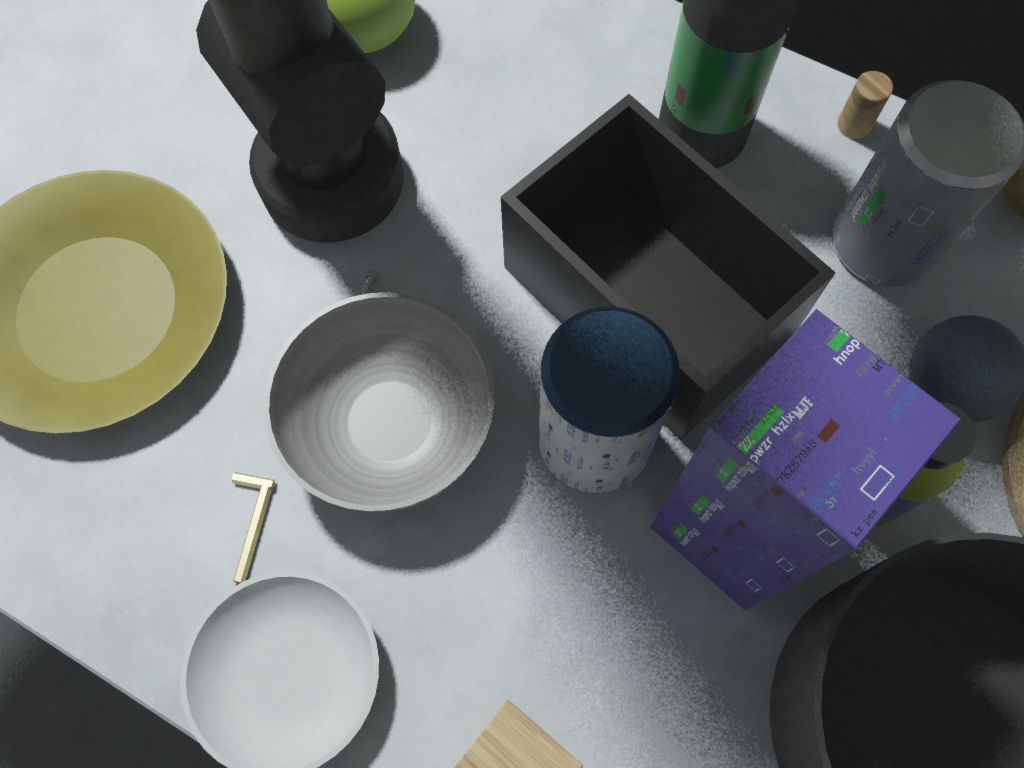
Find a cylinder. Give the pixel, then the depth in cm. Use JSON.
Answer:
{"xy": [865, 104], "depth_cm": 59.8}

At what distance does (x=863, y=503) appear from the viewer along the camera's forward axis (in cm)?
35.2

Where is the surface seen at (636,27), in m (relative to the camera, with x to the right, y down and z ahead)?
(0.087, -0.249, 0.665)

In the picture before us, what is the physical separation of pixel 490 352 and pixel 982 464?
0.971 ft

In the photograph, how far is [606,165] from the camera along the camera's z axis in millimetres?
583

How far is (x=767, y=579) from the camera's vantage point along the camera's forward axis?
45.4 cm

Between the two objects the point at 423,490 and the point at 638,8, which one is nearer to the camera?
the point at 423,490

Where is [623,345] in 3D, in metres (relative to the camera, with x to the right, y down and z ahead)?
(0.053, -0.018, 0.453)

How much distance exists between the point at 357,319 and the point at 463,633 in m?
0.190

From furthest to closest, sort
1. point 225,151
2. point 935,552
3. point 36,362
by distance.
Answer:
point 225,151
point 36,362
point 935,552

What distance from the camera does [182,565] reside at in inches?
21.38

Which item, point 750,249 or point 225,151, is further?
point 225,151

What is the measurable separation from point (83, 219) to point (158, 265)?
0.059m

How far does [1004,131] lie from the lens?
48.9 centimetres

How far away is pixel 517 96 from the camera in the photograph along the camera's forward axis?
2.124 feet

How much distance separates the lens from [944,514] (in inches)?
21.46

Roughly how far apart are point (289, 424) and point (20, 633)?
1.056 m

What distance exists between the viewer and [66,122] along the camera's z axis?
2.122ft
